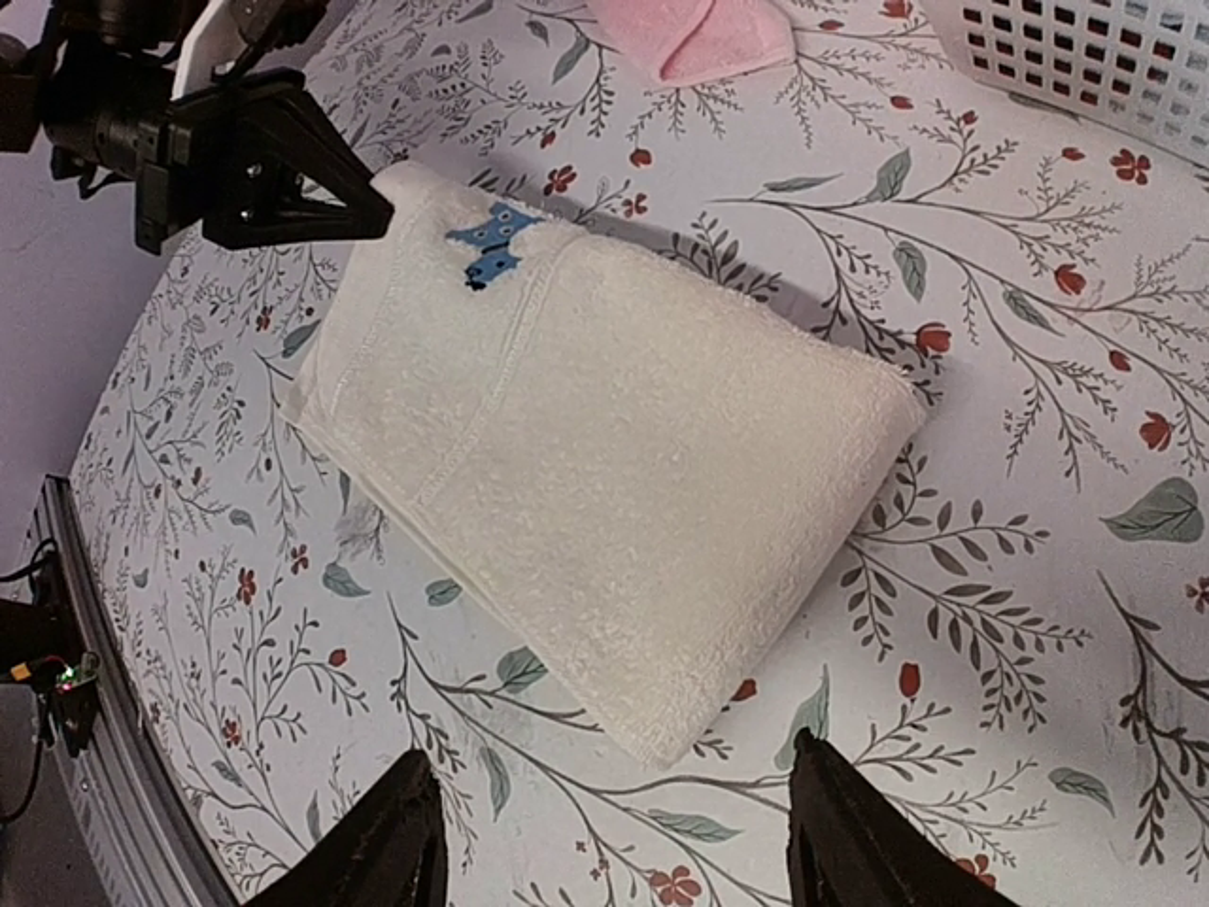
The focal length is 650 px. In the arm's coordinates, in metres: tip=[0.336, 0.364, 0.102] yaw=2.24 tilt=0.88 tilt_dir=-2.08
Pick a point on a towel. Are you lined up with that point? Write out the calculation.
Towel: pixel (635, 462)
Where the gripper would land, going straight down: (752, 727)
Error right in the picture ≈ -0.026 m
Error up in the picture ≈ 0.080 m
Picture right, in the arm's axes = (cos(yaw), sin(yaw)) = (cos(2.24), sin(2.24)) = (-0.620, 0.784)
Picture up, in the arm's axes = (-sin(yaw), cos(yaw)) = (-0.784, -0.620)
Move = error right · picture right + error up · picture up = -0.026 · (-0.620, 0.784) + 0.080 · (-0.784, -0.620) = (-0.047, -0.070) m
Target = tip + move = (0.336, 0.364) + (-0.047, -0.070) = (0.289, 0.294) m
Length of the move = √((-0.047)² + (-0.070)²) = 0.084 m
Lined up (within 0.02 m)? 0.084 ≥ 0.02, so no
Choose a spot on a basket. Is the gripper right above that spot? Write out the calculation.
Basket: pixel (1068, 46)
Where the gripper would land, going straight down: (752, 727)
Error right in the picture ≈ 0.138 m
Error up in the picture ≈ 0.178 m
Picture right, in the arm's axes = (cos(yaw), sin(yaw)) = (cos(2.24), sin(2.24)) = (-0.620, 0.784)
Picture up, in the arm's axes = (-sin(yaw), cos(yaw)) = (-0.784, -0.620)
Move = error right · picture right + error up · picture up = 0.138 · (-0.620, 0.784) + 0.178 · (-0.784, -0.620) = (-0.225, -0.002) m
Target = tip + move = (0.336, 0.364) + (-0.225, -0.002) = (0.111, 0.362) m
Length of the move = √((-0.225)² + (-0.002)²) = 0.225 m
Lined up (within 0.02 m)? 0.225 ≥ 0.02, so no
